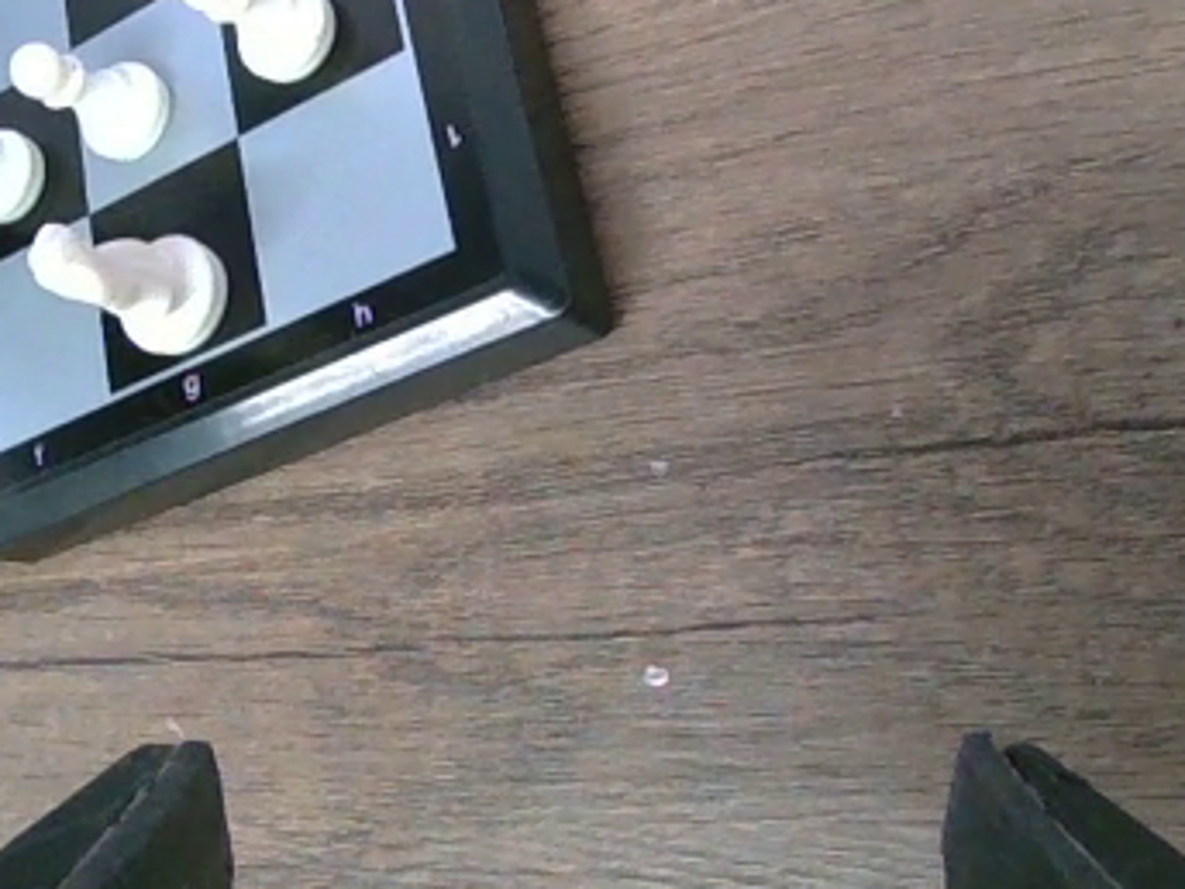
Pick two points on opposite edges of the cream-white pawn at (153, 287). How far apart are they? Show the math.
Physical span ~ 2.8 cm
Edges: (40, 231), (219, 320)
Apparent span = sqrt((219 - 40)**2 + (320 - 231)**2) = 200 px
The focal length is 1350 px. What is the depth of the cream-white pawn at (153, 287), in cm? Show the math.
Depth = focal length * physical span / apparent span = 1350 * 2.8 / 200 = 18.9 cm
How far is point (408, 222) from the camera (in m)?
0.189
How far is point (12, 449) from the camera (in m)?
0.217
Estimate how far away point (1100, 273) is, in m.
0.160
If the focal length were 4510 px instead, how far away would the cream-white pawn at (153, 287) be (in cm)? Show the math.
Depth = focal length * physical span / apparent span = 4510 * 2.8 / 200 = 63.1 cm
